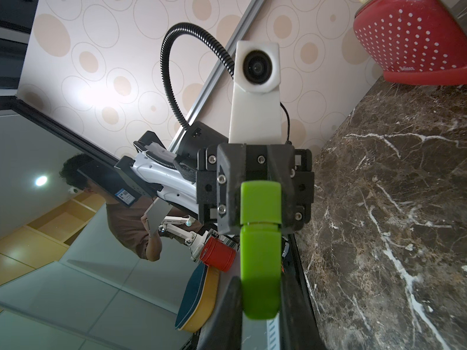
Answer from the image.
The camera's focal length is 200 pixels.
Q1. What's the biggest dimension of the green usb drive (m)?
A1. 0.058 meters

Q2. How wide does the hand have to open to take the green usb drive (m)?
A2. 0.018 meters

